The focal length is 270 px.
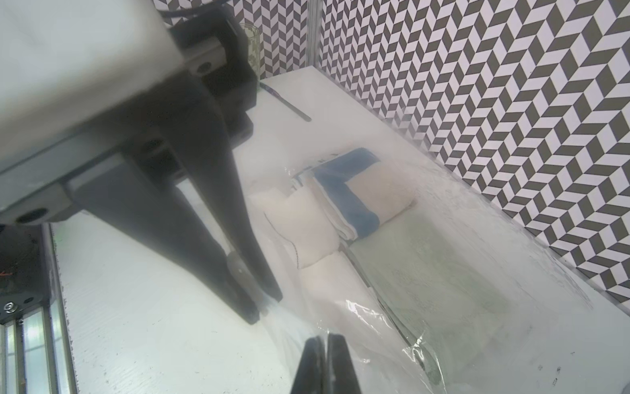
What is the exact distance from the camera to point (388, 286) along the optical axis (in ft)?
1.413

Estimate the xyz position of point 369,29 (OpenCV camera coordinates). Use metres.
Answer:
(0.126, -0.365, 0.630)

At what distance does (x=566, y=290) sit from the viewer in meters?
0.487

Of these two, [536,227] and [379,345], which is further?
[536,227]

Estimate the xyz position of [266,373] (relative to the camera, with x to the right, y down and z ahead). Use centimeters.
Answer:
(-6.2, 20.6, 34.3)

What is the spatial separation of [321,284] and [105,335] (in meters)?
0.293

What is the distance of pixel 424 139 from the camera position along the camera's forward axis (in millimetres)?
628

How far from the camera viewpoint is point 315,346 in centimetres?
8.4

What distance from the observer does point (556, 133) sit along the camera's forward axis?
44.7cm

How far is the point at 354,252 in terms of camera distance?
1.497ft

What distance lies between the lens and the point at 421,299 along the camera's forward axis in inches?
16.93

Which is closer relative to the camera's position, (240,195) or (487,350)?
(240,195)

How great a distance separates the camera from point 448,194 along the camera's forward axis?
23.23 inches

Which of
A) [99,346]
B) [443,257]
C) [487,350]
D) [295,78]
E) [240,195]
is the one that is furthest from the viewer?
[295,78]

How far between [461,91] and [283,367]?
0.531 meters

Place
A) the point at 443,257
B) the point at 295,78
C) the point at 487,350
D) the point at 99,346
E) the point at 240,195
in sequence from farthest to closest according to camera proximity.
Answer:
the point at 295,78 → the point at 443,257 → the point at 487,350 → the point at 99,346 → the point at 240,195

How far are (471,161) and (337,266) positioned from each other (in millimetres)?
353

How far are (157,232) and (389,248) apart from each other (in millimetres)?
429

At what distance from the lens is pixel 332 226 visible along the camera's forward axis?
0.478m

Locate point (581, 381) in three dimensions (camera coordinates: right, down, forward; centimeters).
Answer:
(36.1, 23.4, 40.3)

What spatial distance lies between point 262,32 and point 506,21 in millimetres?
522

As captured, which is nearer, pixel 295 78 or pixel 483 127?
pixel 483 127

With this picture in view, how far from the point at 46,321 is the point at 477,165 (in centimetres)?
73.9
